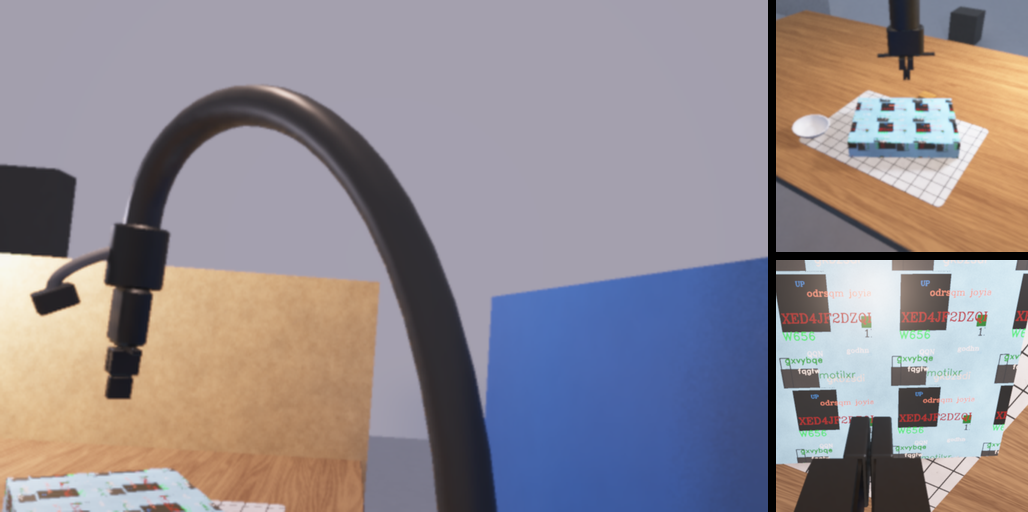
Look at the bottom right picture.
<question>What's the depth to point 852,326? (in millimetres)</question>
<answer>Around 198 mm.</answer>
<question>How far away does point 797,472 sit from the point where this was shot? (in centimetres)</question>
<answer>Looks like 31.1 cm.</answer>
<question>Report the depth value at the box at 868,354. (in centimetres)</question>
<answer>20.9 cm.</answer>
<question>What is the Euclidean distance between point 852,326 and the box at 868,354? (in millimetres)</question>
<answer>25 mm</answer>
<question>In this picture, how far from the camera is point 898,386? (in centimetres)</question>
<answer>22.4 cm from the camera.</answer>
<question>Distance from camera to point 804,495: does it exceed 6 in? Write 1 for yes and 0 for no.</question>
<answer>0</answer>
